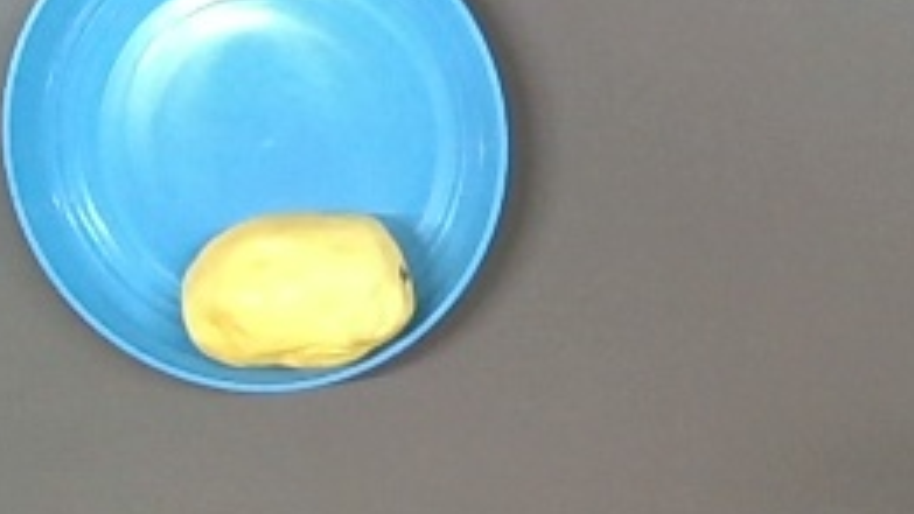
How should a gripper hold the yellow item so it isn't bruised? Gently, around its sides.
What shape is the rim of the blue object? The rim of the blue object is round.
Give the depth of the plate at <211, 64> relative to the camera. [cm] Just the number. 55.0
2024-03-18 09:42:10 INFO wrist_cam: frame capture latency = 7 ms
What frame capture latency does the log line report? The log line reports a frame capture latency of 7 ms.
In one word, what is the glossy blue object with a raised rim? Plate
